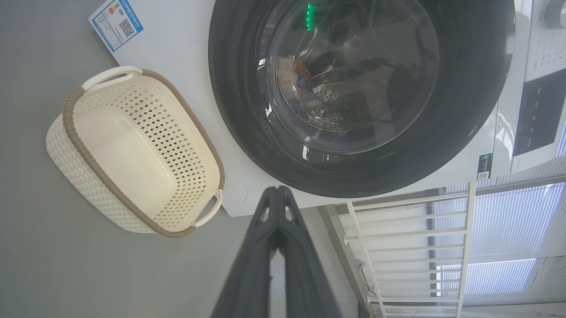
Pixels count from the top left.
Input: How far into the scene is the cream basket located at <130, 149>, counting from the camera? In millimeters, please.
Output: approximately 465 mm
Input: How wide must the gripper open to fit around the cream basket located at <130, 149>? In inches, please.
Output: approximately 11.4 in
